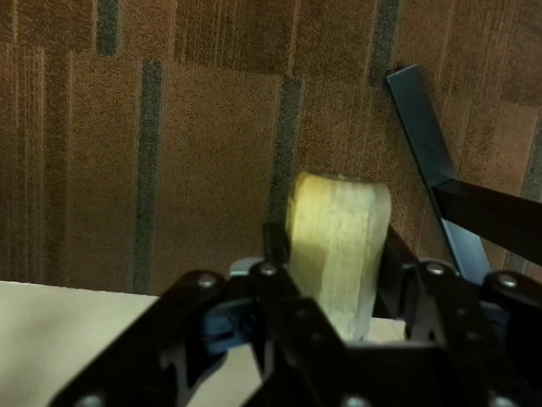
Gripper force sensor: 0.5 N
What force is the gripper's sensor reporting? The gripper's force sensor reports 0.5 N.
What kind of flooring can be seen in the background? Brown patterned carpet with stripes
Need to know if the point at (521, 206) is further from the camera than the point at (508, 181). no
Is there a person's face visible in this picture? No, there isn't.
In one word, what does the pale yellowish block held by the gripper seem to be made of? Wood
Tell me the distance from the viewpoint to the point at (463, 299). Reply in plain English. The range from the camera to the point at (463, 299) is 10.7 centimetres.
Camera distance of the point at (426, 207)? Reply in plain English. The image puts the point at (426, 207) at a depth of 106.3 centimetres.
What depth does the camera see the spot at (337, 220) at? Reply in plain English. The spot at (337, 220) lies at roughly 14.1 centimetres from the camera.
